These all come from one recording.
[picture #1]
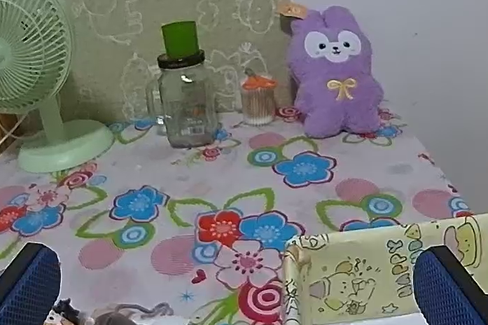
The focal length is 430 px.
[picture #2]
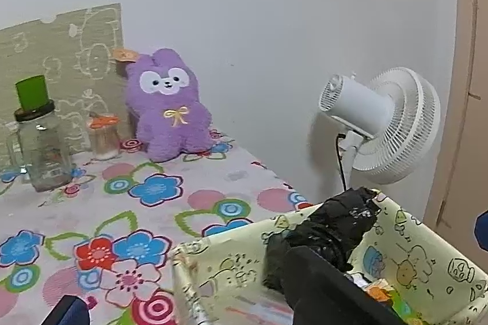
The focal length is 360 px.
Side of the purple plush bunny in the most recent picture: left.
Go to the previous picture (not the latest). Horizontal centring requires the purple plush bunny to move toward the left.
